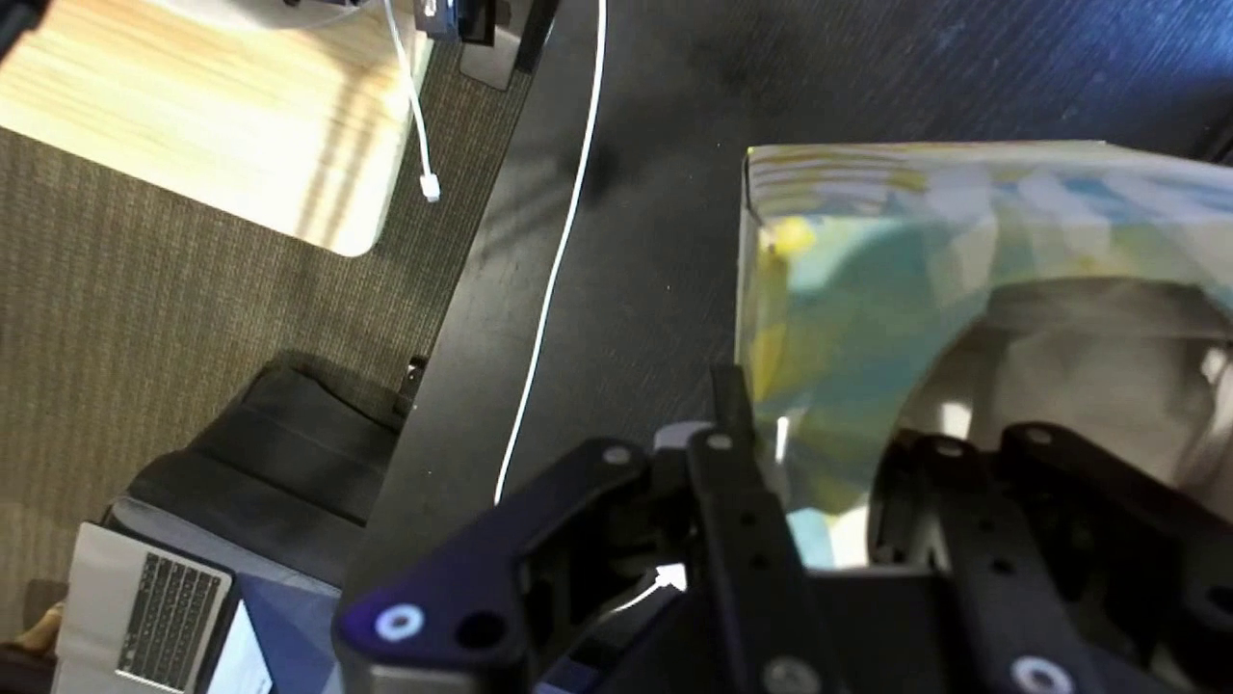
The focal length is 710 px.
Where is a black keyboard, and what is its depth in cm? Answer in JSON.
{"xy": [177, 591], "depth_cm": 106.2}
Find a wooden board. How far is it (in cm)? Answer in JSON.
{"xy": [254, 119], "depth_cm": 43.5}
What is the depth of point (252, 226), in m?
1.291
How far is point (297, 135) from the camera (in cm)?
43.9
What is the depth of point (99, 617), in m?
1.105
